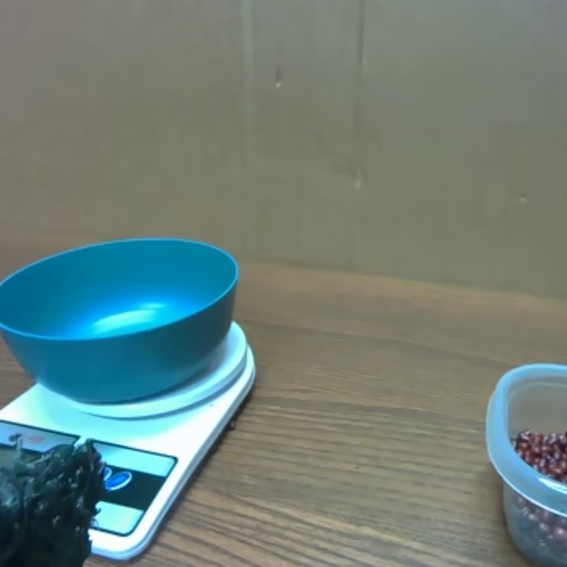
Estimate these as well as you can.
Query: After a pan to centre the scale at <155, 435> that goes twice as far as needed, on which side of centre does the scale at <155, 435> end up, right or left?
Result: right
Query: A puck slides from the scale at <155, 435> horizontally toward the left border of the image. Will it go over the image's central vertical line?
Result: no
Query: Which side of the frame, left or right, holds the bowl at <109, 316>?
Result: left
